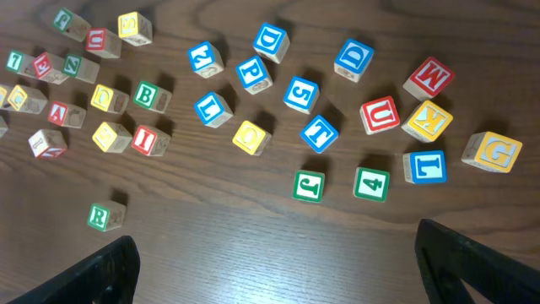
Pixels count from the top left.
> Which side of the frame, right or left, would you cut away to lose the wooden cube at 107,211 while keeping the yellow cube at 251,138?
left
> Which direction, left or right, do you sweep the wooden cube at 107,211 to get it farther from the gripper, as the camera sees it?
left
> If a horizontal line sweeps down the photo from its top edge, which would it touch first, the wooden cube at 107,211 or the yellow cube at 251,138?
the yellow cube
